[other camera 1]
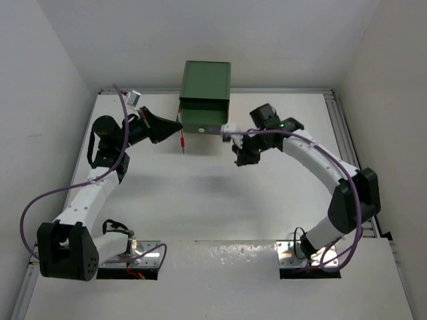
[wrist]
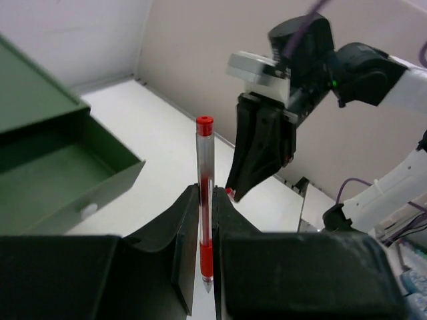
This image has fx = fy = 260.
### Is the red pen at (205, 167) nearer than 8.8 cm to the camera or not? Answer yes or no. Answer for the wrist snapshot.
No.

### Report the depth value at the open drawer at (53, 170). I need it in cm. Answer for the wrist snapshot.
34.5

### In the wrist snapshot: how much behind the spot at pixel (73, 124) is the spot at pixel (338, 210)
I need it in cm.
18.9

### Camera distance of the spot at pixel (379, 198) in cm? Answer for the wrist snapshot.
50.3

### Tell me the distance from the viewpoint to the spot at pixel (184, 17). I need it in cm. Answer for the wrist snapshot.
81.9

